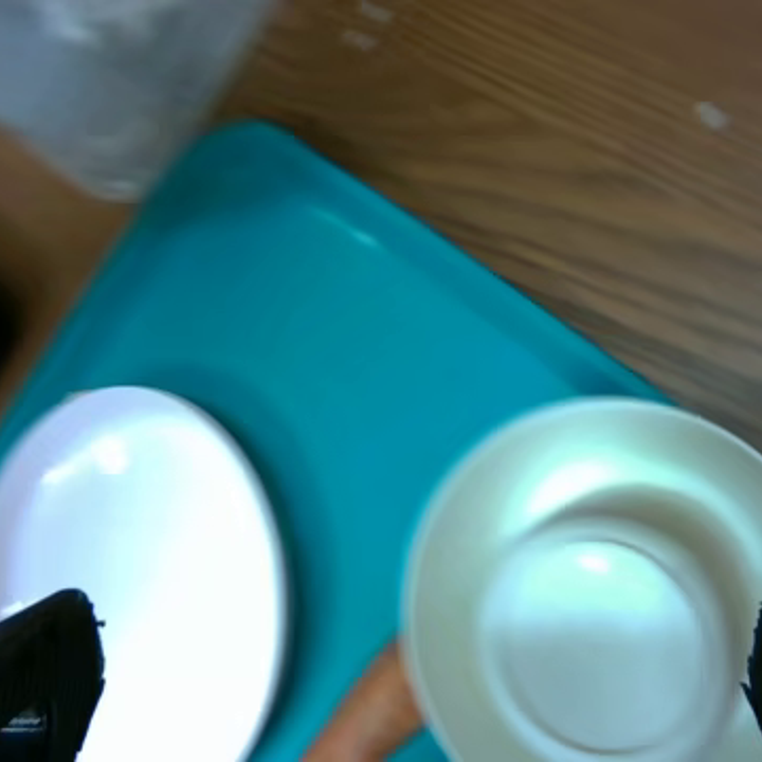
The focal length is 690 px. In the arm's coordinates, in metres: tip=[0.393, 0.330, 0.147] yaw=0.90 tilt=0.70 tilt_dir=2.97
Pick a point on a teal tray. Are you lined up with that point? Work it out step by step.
Teal tray: at (286, 305)
Going straight down, the gripper lands at: (535, 578)
Offset right in the picture ≈ -0.131 m
Offset up in the picture ≈ 0.102 m
Picture right, in the arm's axes = (cos(yaw), sin(yaw)) = (cos(0.90), sin(0.90)) = (0.622, 0.783)
Picture up, in the arm's axes = (-sin(yaw), cos(yaw)) = (-0.783, 0.622)
Move = offset right · picture right + offset up · picture up = -0.131 · (0.622, 0.783) + 0.102 · (-0.783, 0.622) = (-0.161, -0.039) m
Target = tip + move = (0.393, 0.330) + (-0.161, -0.039) = (0.232, 0.291) m
Length of the move = √((-0.161)² + (-0.039)²) = 0.166 m
Lined up (within 0.02 m)? 0.166 ≥ 0.02, so no
